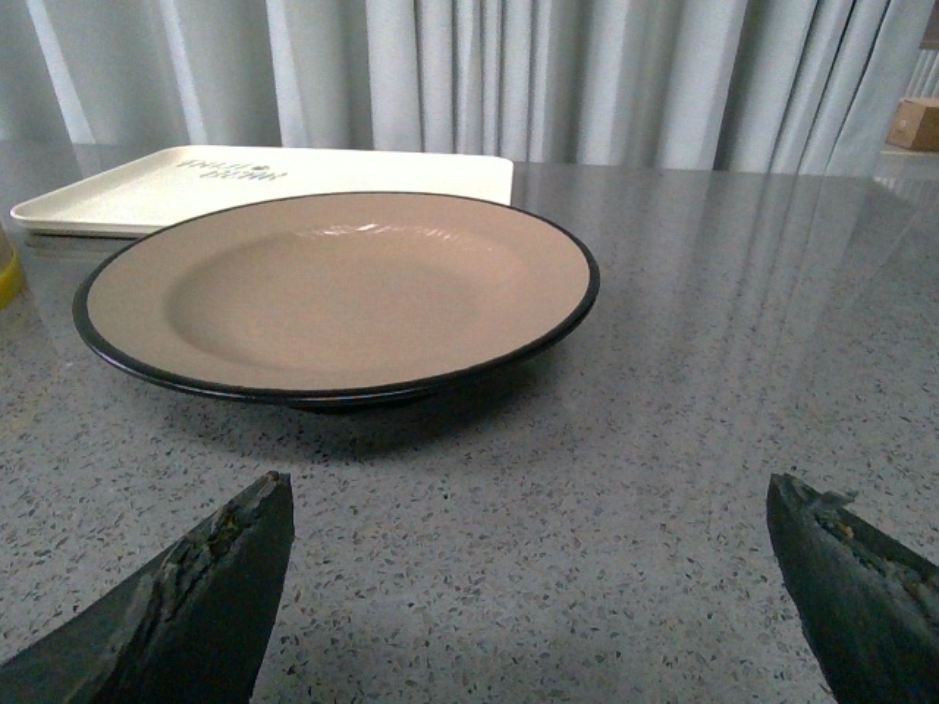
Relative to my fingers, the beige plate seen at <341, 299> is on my left.
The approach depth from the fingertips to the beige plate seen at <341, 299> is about 7.8 inches.
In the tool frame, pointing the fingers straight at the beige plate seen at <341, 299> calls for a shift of 2.9 inches to the left and 2.1 inches down.
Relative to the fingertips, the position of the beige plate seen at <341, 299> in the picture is higher.
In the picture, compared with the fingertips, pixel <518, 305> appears higher.
